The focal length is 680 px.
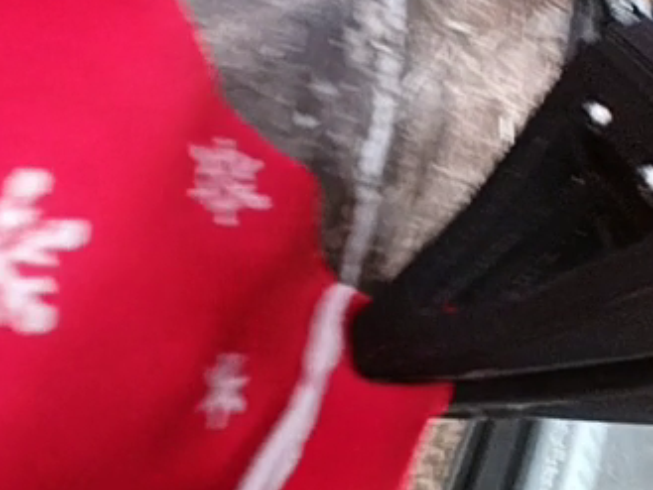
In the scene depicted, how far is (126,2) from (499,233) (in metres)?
0.08

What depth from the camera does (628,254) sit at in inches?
3.81

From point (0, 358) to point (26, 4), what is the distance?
0.160 feet

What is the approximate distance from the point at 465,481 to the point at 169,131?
0.14m

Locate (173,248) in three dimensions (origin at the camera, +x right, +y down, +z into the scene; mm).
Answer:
(-23, 1, 102)

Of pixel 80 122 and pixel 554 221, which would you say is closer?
pixel 80 122

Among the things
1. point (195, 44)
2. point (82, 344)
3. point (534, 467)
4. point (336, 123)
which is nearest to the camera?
point (82, 344)

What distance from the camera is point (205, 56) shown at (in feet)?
0.37

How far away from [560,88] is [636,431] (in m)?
0.30

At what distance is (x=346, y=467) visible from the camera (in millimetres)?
117

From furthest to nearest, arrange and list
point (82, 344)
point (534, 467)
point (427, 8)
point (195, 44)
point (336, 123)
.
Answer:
1. point (534, 467)
2. point (427, 8)
3. point (336, 123)
4. point (195, 44)
5. point (82, 344)

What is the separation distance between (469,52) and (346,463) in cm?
14.9

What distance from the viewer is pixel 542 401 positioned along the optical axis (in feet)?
0.38

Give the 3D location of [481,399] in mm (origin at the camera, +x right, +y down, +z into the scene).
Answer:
(29, 28, 121)

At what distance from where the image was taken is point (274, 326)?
0.391 ft

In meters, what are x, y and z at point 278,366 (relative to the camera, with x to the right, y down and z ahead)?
(-0.008, 0.021, 0.119)

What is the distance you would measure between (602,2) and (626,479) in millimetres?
281

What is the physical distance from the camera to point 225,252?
4.34 inches

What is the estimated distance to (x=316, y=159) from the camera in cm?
14.4

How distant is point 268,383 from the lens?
4.59 inches

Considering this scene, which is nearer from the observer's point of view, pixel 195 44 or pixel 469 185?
pixel 195 44

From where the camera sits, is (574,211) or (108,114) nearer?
(108,114)

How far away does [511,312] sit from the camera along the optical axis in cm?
10.9
